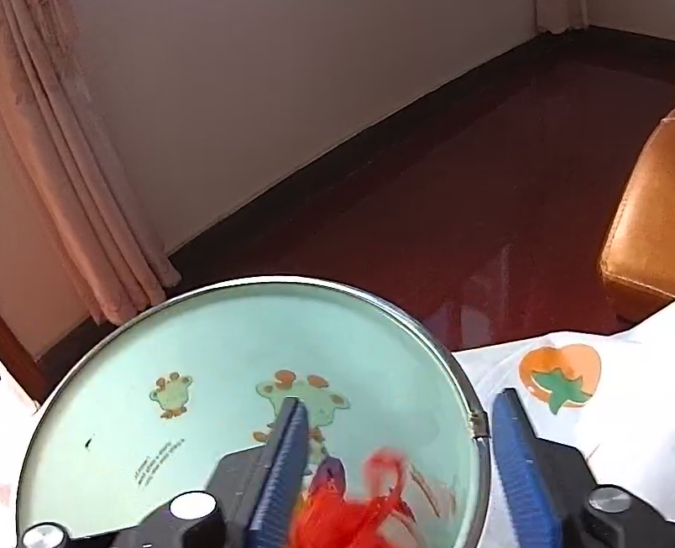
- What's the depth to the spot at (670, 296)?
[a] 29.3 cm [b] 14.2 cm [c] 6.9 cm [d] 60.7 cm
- d
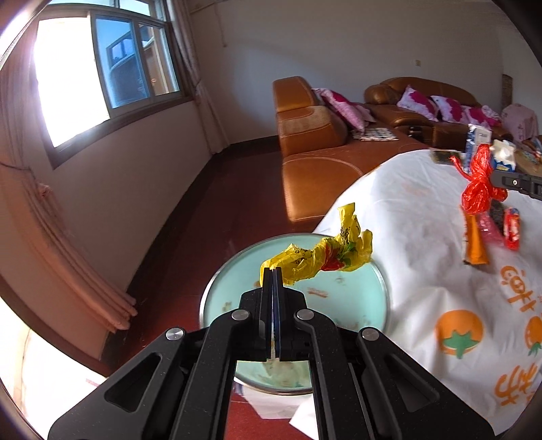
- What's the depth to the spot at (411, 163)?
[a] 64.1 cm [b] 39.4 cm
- b
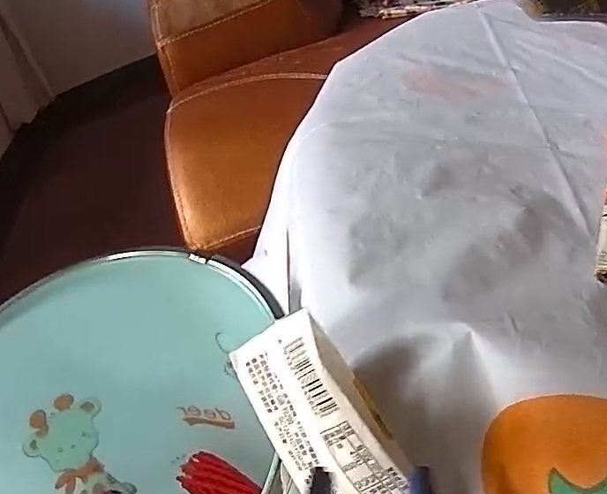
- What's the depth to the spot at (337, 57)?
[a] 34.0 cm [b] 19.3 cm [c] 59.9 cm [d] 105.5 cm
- d
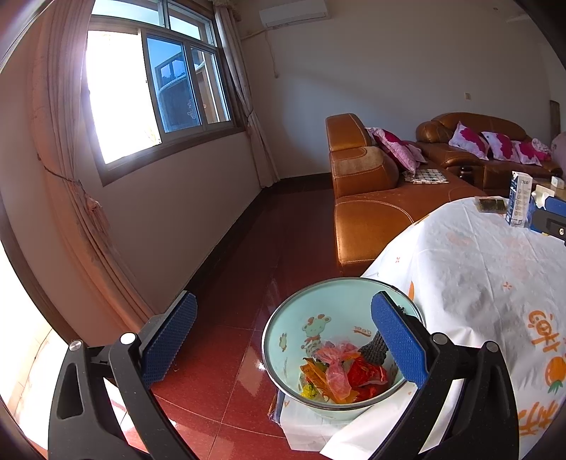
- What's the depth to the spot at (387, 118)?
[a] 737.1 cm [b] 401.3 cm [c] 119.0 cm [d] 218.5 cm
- d
